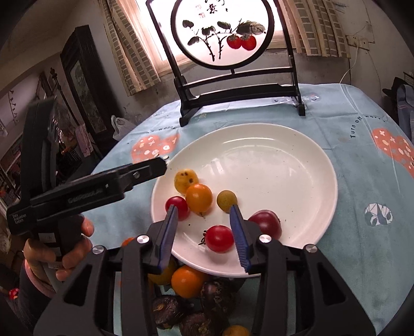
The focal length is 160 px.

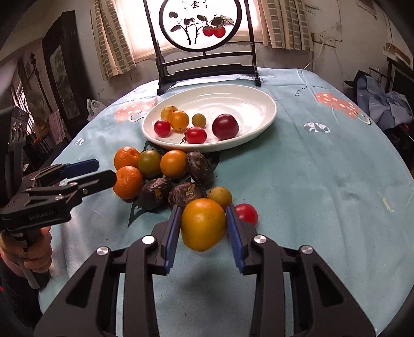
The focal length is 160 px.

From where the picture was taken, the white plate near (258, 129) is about 20.1 cm away.
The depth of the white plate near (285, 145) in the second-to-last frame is 24.3 cm.
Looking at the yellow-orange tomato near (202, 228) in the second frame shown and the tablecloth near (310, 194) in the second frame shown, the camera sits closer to the yellow-orange tomato.
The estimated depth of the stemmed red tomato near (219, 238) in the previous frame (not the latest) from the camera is 15.1 cm.
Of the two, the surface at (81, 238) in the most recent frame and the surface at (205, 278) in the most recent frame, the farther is the surface at (81, 238) in the most recent frame.
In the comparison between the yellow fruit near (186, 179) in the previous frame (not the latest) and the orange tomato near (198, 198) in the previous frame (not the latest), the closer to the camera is the orange tomato.
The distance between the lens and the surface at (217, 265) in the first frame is 13.4 cm.
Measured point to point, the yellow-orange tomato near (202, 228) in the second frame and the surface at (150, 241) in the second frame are 4.6 cm apart.
